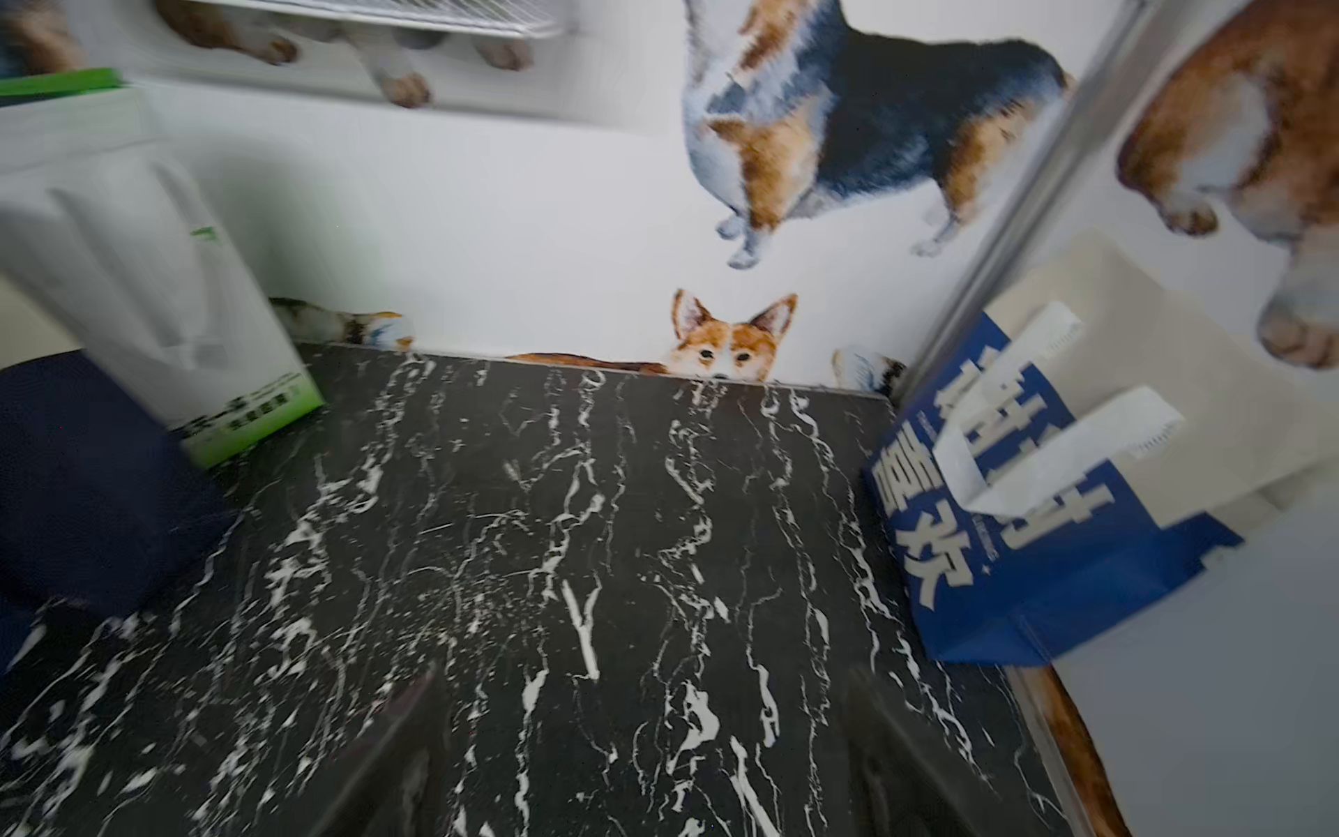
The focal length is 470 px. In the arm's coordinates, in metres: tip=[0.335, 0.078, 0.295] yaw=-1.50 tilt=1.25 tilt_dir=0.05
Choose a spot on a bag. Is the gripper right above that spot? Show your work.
Bag: at (1053, 518)
Spot straight below the gripper: below the picture
Error right in the picture: about 0.267 m
Error up in the picture: about 0.143 m
Picture right, in the arm's axes = (cos(yaw), sin(yaw)) = (cos(-1.50), sin(-1.50)) = (0.071, -0.997)
Picture up, in the arm's axes = (-sin(yaw), cos(yaw)) = (0.997, 0.071)
Move = error right * picture right + error up * picture up = 0.267 * (0.071, -0.997) + 0.143 * (0.997, 0.071) = (0.162, -0.256) m
New position = tip + move = (0.335, 0.078) + (0.162, -0.256) = (0.497, -0.178) m
Distance to move = sqrt(0.162^2 + (-0.256)^2) = 0.303 m
Lined up (within 0.02 m)? 0.303 >= 0.02, so no
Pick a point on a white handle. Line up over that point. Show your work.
White handle: at (1132, 423)
Spot straight below the gripper: below the picture
Error right in the picture: about 0.283 m
Error up in the picture: about 0.164 m
Picture right, in the arm's axes = (cos(yaw), sin(yaw)) = (cos(-1.50), sin(-1.50)) = (0.071, -0.997)
Picture up, in the arm's axes = (-sin(yaw), cos(yaw)) = (0.997, 0.071)
Move = error right * picture right + error up * picture up = 0.283 * (0.071, -0.997) + 0.164 * (0.997, 0.071) = (0.184, -0.271) m
New position = tip + move = (0.335, 0.078) + (0.184, -0.271) = (0.519, -0.193) m
Distance to move = sqrt(0.184^2 + (-0.271)^2) = 0.328 m
Already lined up (within 0.02 m)? 0.328 >= 0.02, so no
